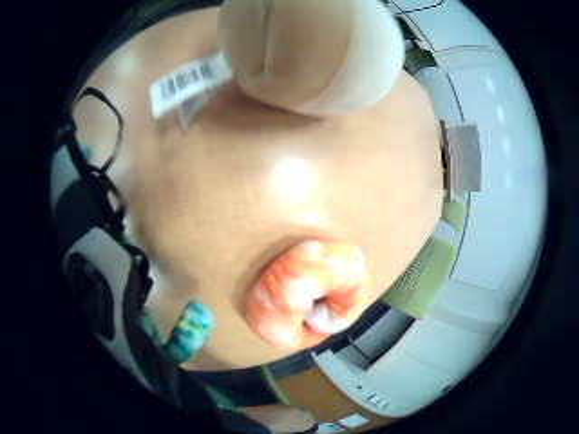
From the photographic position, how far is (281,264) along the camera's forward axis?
82 mm
